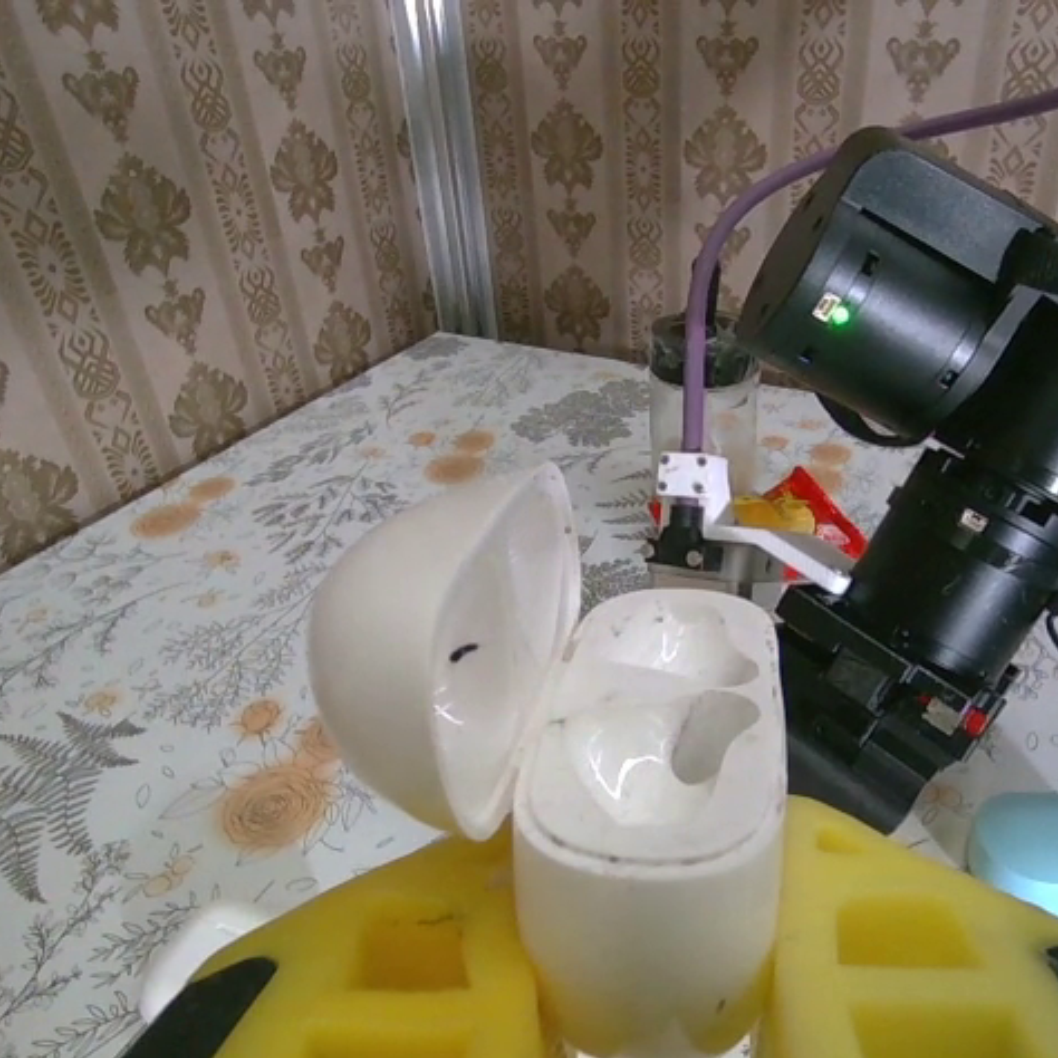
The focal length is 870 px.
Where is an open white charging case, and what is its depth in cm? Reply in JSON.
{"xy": [648, 871], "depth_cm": 5.6}
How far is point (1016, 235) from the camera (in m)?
0.22
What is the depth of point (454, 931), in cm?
6.6
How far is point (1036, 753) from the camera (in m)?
0.37
